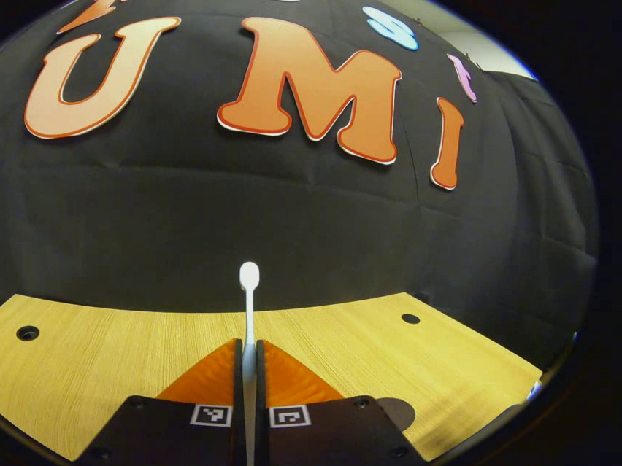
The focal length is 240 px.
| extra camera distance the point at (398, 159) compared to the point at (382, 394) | 8in |
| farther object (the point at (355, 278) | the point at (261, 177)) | The point at (355, 278) |
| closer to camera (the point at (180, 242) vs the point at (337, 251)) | The point at (180, 242) |
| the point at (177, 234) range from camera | 13in |
